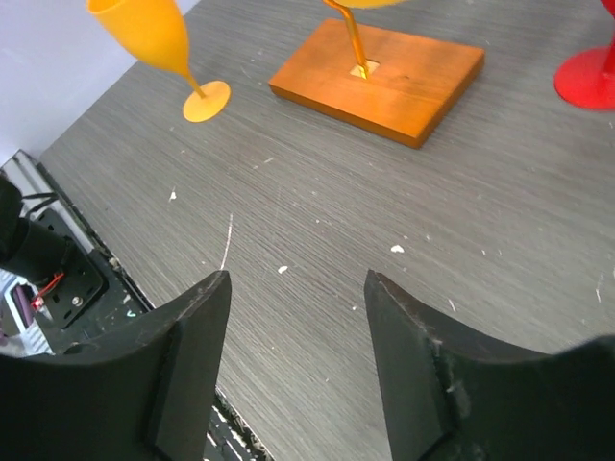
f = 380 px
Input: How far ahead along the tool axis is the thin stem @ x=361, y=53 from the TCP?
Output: ~317 millimeters.
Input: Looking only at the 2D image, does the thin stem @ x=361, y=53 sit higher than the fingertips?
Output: Yes.
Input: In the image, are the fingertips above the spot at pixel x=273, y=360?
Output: Yes.
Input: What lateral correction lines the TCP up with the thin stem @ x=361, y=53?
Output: 64 millimeters to the right.
